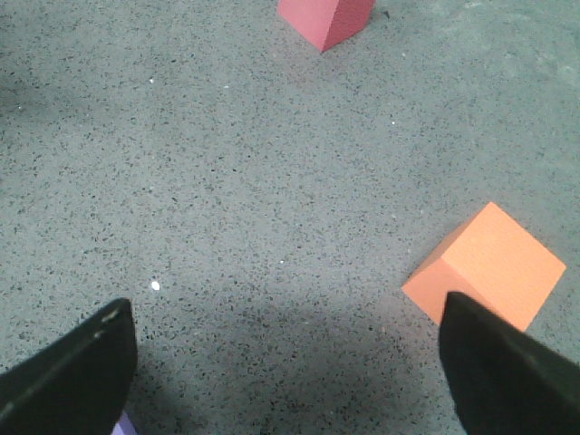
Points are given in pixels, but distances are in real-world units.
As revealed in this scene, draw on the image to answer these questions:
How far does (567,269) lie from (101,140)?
368 mm

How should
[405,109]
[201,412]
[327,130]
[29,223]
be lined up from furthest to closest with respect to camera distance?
1. [405,109]
2. [327,130]
3. [29,223]
4. [201,412]

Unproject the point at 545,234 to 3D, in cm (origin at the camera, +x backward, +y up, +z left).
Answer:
(-36.4, -2.2, -20.8)

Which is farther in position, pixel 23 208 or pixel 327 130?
pixel 327 130

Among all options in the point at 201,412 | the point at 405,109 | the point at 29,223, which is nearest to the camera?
the point at 201,412

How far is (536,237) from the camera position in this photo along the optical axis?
0.361 metres

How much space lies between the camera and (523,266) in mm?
270

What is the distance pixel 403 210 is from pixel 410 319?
8.5cm

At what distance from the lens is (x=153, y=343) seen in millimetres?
268

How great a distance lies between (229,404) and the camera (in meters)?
0.261

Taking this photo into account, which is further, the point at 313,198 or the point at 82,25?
the point at 82,25

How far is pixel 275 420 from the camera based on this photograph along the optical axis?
261mm

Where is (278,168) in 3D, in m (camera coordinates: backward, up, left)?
(-0.343, 0.030, 0.007)

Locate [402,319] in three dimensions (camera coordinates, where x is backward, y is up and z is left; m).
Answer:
(-0.306, -0.077, -0.079)

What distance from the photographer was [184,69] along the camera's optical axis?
0.371 meters

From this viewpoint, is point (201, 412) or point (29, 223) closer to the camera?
point (201, 412)

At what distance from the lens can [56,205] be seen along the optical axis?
296 millimetres

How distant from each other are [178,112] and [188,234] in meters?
0.104

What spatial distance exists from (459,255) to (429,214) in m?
0.089

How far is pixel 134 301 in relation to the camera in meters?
0.277

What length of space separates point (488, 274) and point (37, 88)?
1.105 ft

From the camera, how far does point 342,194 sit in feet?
1.128

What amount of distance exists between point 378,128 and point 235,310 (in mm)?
199
